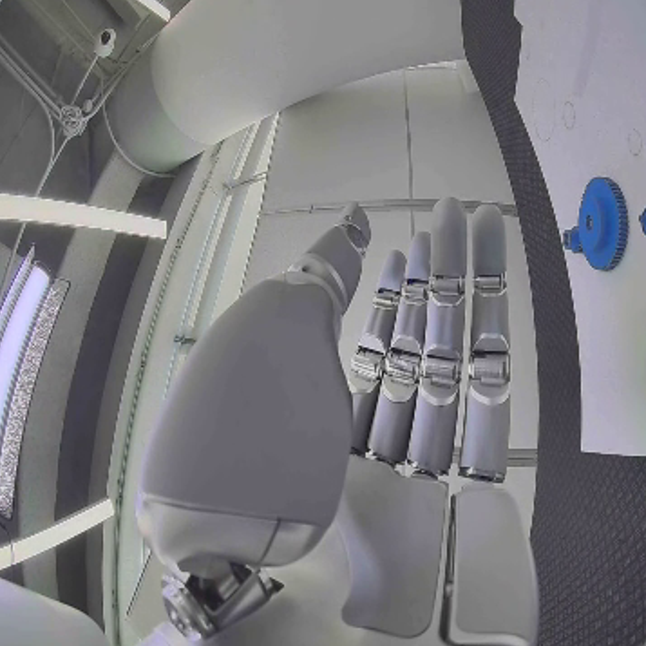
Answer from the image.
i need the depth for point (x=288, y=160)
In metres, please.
It's roughly 1.425 metres from the lens.
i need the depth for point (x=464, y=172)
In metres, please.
It's roughly 1.026 metres from the lens.
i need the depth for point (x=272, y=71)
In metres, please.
It's roughly 1.091 metres from the lens.
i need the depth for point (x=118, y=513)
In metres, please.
It's roughly 1.014 metres from the lens.
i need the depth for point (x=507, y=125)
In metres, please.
It's roughly 0.284 metres from the lens.
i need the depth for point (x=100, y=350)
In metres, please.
It's roughly 1.193 metres from the lens.
